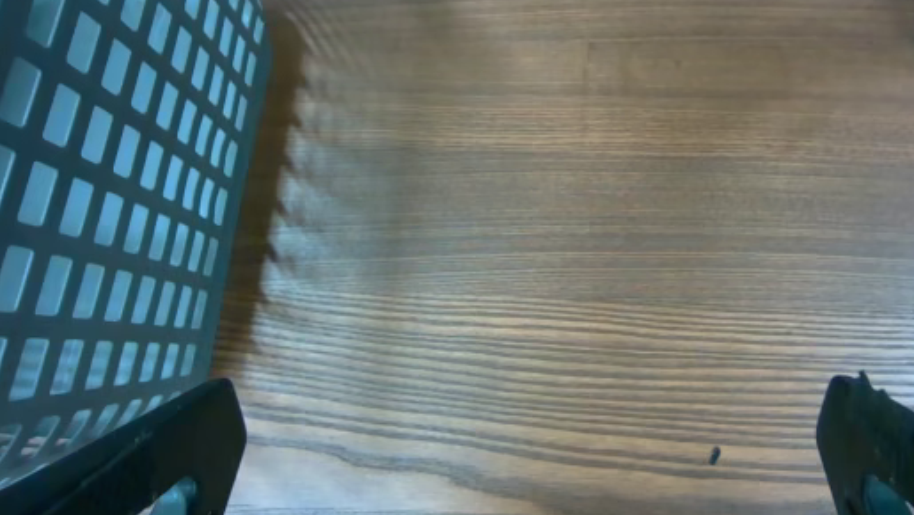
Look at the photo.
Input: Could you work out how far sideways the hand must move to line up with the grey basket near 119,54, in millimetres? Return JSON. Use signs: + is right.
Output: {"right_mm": -206}
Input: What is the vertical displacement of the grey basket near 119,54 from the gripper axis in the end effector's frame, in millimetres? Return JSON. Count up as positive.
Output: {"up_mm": 15}
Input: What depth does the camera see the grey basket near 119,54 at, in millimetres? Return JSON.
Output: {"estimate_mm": 284}
